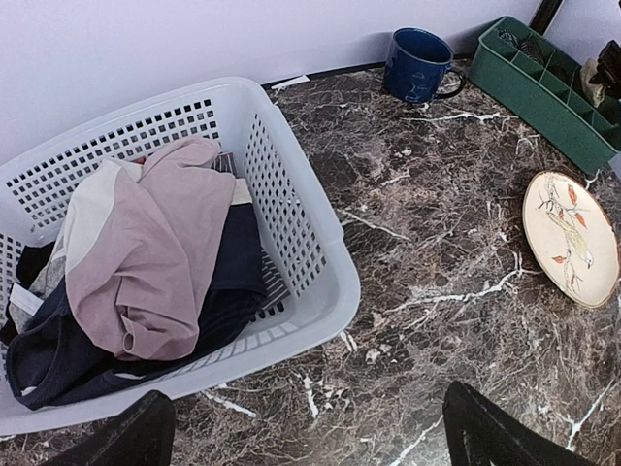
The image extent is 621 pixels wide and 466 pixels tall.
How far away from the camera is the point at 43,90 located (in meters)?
0.311

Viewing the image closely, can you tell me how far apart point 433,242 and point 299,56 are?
0.329m

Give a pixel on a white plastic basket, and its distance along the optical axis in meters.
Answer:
[291, 223], 0.280 meters

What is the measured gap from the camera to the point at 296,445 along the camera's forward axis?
26.1cm

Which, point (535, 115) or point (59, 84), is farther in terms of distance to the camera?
point (535, 115)

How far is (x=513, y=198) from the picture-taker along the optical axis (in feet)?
1.278

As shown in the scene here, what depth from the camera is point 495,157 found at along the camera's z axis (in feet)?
1.374

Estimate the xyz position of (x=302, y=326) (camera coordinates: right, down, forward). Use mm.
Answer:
(0, 63, 223)

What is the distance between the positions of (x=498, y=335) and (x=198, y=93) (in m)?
0.403

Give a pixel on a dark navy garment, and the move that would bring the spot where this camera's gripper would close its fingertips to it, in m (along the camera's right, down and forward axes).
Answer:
[228, 291], offset (-0.069, -0.002, 0.202)

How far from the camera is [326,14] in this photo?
40.0 cm

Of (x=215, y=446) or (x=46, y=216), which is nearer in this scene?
(x=215, y=446)

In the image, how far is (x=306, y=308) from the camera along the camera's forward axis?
282 mm

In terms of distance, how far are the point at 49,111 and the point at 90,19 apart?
0.145 metres

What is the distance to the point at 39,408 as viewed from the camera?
0.584 feet

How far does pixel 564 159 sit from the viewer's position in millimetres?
435

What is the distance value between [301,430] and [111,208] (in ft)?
0.855

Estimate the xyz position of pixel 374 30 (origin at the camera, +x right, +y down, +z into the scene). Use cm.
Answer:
(11.4, -32.3, 45.2)

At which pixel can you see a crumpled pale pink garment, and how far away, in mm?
(155, 252), 248 mm

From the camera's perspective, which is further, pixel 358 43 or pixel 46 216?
pixel 358 43
